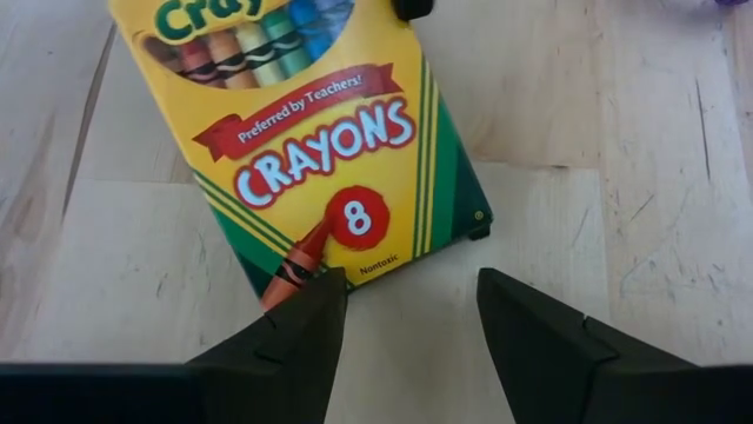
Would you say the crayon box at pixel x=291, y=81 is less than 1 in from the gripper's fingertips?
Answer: no
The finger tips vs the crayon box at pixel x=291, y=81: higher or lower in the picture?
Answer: lower
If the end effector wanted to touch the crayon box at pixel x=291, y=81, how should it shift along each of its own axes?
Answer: left by 1.3 in; up by 2.1 in; forward by 0.2 in
